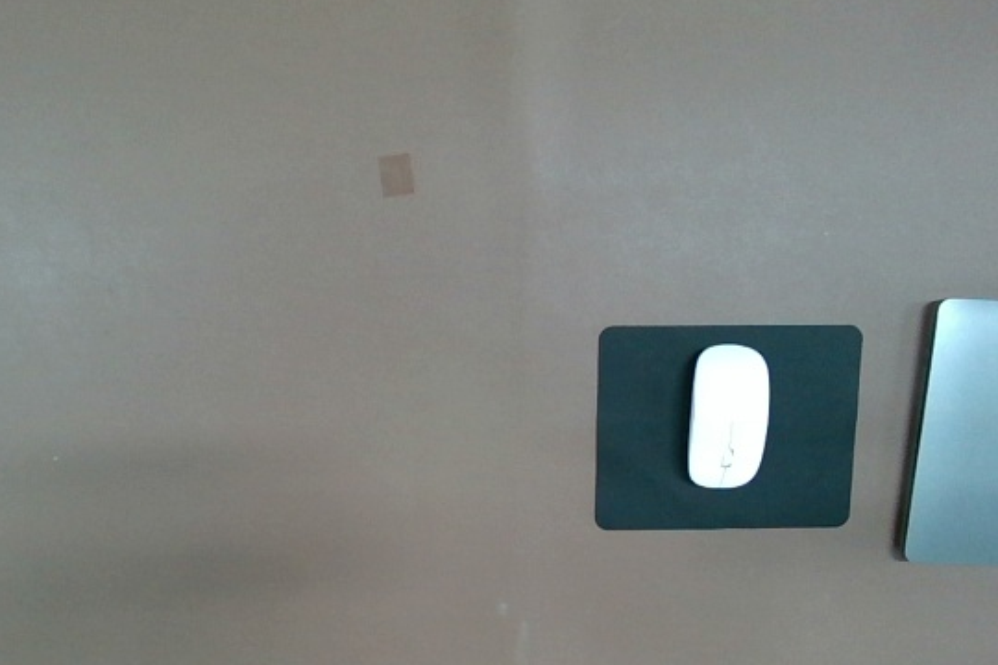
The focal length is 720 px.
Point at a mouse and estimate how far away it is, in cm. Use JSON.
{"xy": [729, 394], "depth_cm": 54.8}
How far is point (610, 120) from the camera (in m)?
0.532
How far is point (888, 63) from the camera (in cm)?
52.7
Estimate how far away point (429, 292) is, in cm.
55.0
